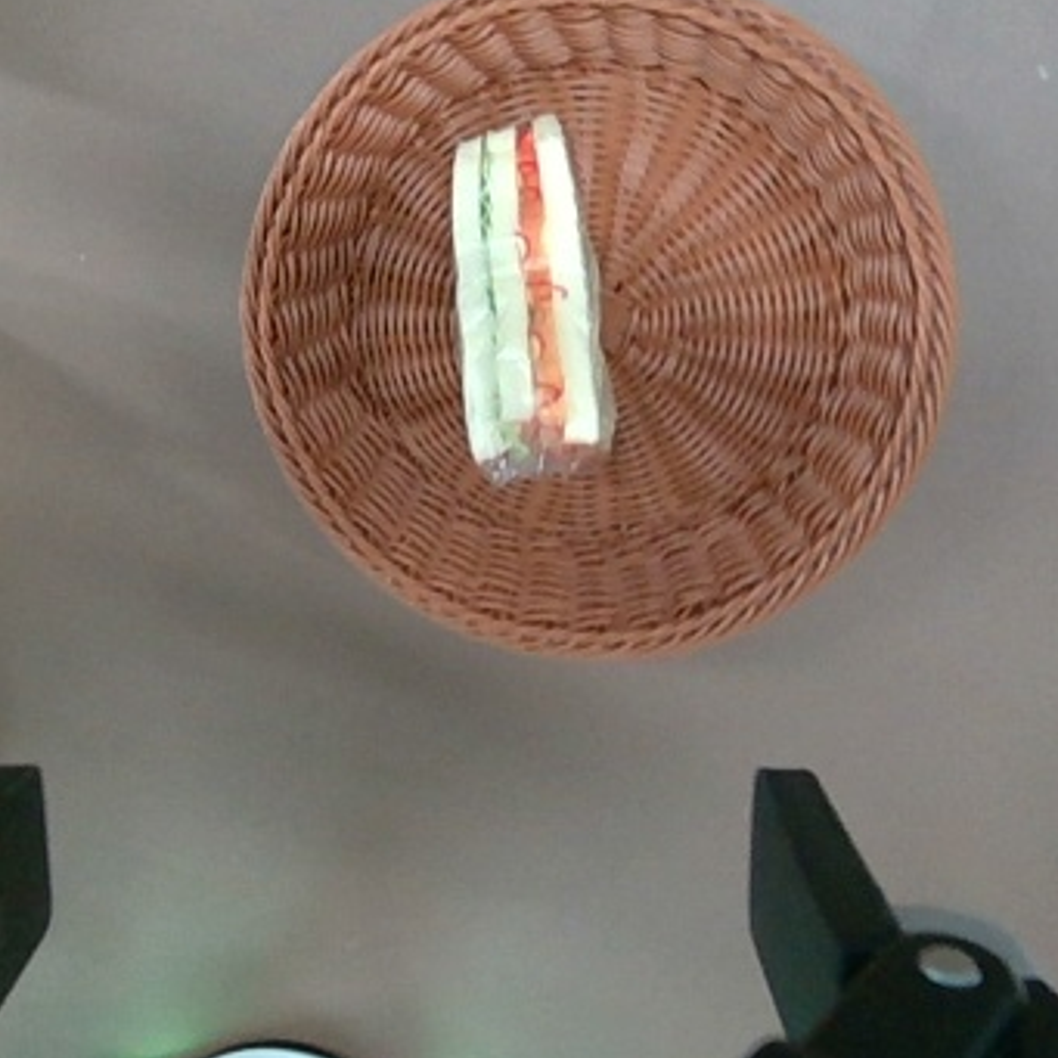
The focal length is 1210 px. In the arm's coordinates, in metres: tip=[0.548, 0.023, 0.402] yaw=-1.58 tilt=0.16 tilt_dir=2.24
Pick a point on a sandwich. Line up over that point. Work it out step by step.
Sandwich: at (525, 293)
Going straight down, the gripper lands at: (556, 338)
Error right in the picture ≈ -0.013 m
Error up in the picture ≈ 0.014 m
Picture right, in the arm's axes = (cos(yaw), sin(yaw)) = (cos(-1.58), sin(-1.58)) = (-0.009, -1.000)
Picture up, in the arm's axes = (-sin(yaw), cos(yaw)) = (1.000, -0.009)
Move = error right × picture right + error up × picture up = -0.013 × (-0.009, -1.000) + 0.014 × (1.000, -0.009) = (0.014, 0.013) m
Target = tip + move = (0.548, 0.023) + (0.014, 0.013) = (0.562, 0.036) m
Distance to move = √(0.014² + 0.013²) = 0.019 m
Already lined up (within 0.02 m)? 0.019 < 0.02, so yes
